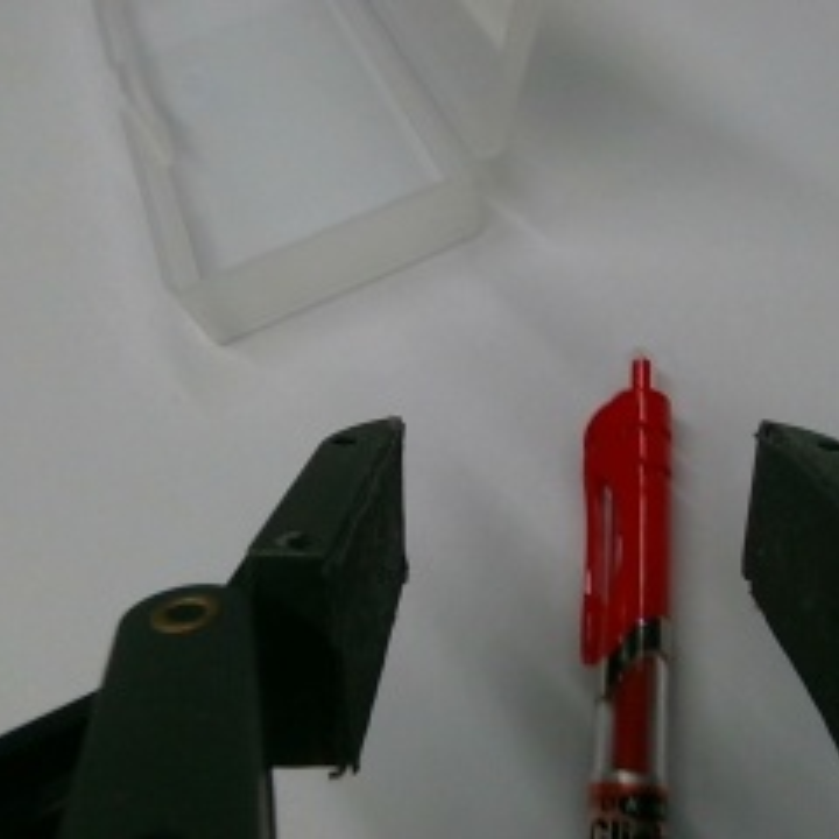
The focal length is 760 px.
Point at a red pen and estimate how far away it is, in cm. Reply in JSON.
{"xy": [630, 435], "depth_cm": 13.9}
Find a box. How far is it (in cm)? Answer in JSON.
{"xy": [319, 110], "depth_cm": 21.6}
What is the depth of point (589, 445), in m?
0.14
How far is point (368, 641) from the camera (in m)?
0.08
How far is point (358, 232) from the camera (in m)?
0.17
